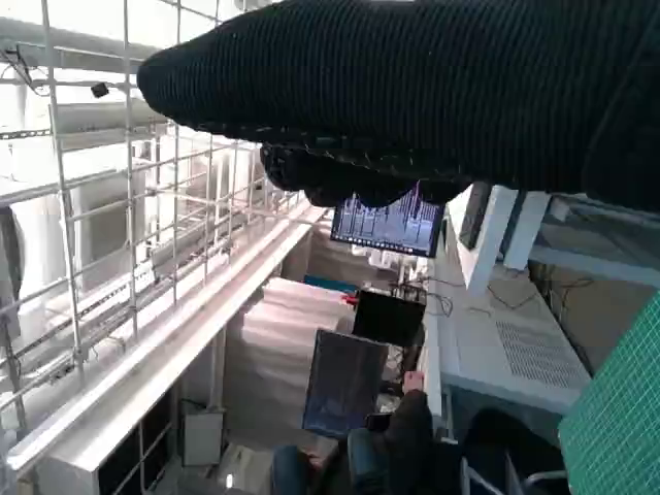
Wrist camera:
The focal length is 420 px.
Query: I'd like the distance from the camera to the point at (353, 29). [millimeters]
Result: 60
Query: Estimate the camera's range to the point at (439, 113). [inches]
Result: 2.3
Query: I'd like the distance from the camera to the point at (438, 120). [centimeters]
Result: 5.9
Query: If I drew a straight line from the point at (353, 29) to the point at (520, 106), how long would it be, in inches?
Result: 1.0
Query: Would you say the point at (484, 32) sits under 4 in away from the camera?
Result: Yes
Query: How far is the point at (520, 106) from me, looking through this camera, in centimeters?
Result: 5.5
